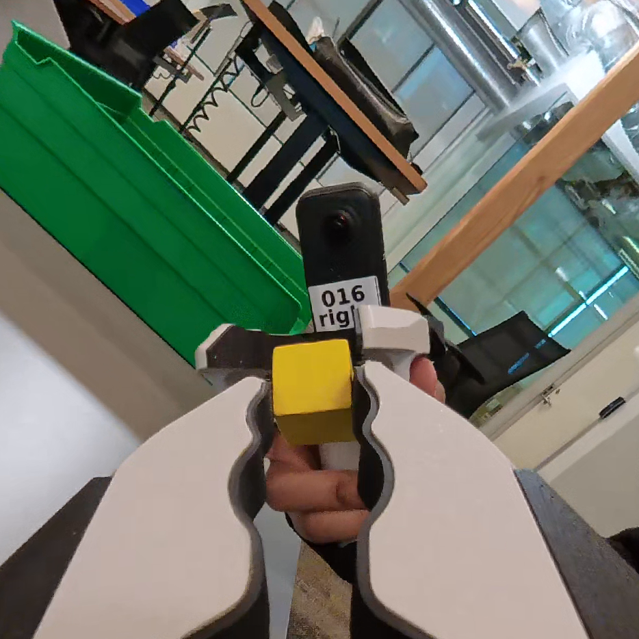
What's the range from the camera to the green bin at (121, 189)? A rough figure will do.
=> 43 cm.
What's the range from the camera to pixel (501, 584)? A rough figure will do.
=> 7 cm.
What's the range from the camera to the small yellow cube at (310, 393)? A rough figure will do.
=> 14 cm.
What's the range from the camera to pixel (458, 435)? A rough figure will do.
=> 10 cm.
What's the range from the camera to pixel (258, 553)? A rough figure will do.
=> 7 cm.
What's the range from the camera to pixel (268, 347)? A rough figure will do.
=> 22 cm.
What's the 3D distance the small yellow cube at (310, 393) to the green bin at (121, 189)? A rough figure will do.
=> 34 cm.
